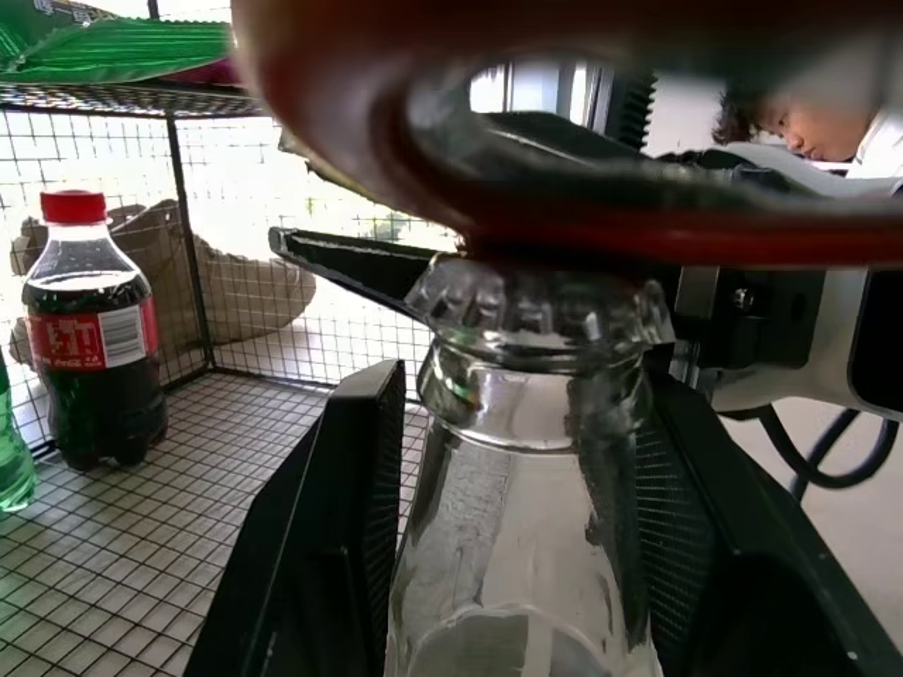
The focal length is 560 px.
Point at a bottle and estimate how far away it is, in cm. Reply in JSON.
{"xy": [86, 295], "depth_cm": 28.6}
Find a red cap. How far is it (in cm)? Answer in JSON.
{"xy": [74, 208], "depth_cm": 28.3}
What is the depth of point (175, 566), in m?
0.254
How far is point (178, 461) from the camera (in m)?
0.337
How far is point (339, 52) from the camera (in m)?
0.049
